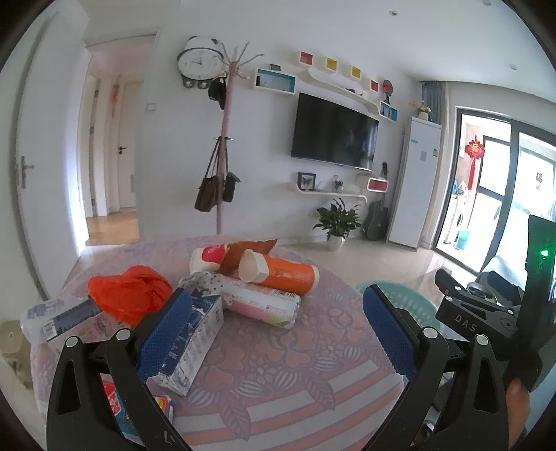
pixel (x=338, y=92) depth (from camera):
1736 mm
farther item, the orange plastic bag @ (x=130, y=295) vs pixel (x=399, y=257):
Pixel (x=399, y=257)
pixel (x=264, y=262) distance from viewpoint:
281 mm
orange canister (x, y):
(x=281, y=272)
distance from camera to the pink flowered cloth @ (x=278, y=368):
208 mm
